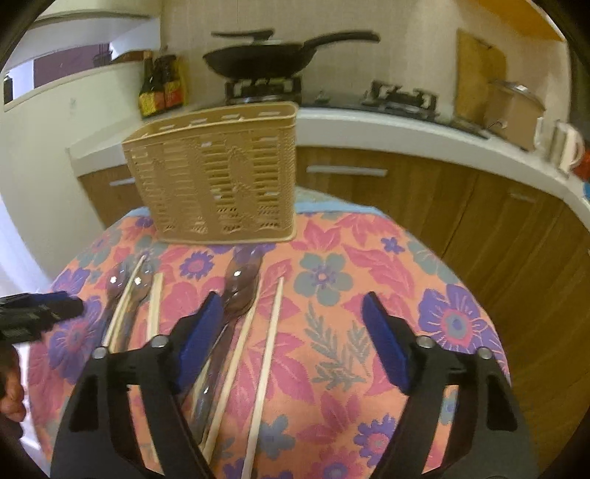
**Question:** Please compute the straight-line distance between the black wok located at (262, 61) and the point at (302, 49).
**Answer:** approximately 10.2 cm

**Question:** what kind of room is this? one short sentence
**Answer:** It looks like a kitchen, with a counter running along the back.

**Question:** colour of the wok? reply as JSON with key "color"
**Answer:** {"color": "black"}

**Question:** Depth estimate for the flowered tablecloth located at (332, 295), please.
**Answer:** approximately 21.1 cm

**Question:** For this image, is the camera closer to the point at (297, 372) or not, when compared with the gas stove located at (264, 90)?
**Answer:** yep

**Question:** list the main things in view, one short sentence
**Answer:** There is a slotted basket, several dark spoons, pale chopstick-like sticks, a wok on a gas stove, bottles, a pot and black gripper fingers.

